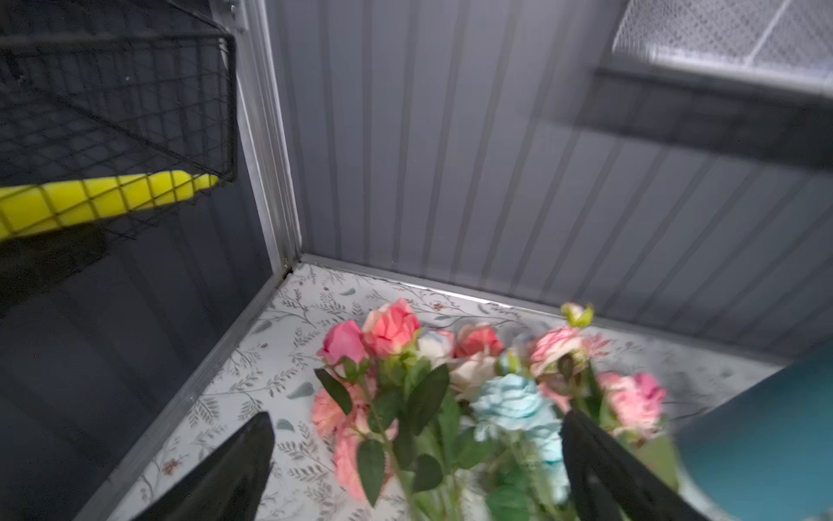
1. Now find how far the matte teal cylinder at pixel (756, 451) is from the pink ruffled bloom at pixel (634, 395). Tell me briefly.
The distance is about 109 mm.
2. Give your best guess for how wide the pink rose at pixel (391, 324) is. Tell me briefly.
Maybe 64 mm.
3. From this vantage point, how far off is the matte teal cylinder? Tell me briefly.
The depth is 278 mm.
